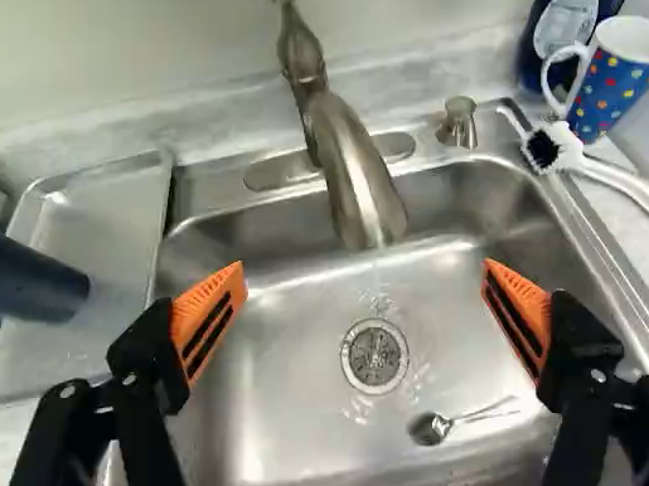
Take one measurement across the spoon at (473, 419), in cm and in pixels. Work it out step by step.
Physical span ≈ 16.2 cm
Endpoints: (410, 433), (517, 411)
Span in the image = √((517 − 410)² + (433 − 411)²) = 109 px
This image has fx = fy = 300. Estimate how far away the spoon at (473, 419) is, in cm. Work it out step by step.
Distance = focal length × physical span ÷ span in the image = 300 × 16.2 ÷ 109 = 44.6 cm
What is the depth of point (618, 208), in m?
0.38
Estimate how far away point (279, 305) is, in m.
0.55
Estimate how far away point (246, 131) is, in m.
0.48
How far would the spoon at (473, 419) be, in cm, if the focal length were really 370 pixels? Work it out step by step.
Distance = focal length × physical span ÷ span in the image = 370 × 16.2 ÷ 109 = 55.0 cm
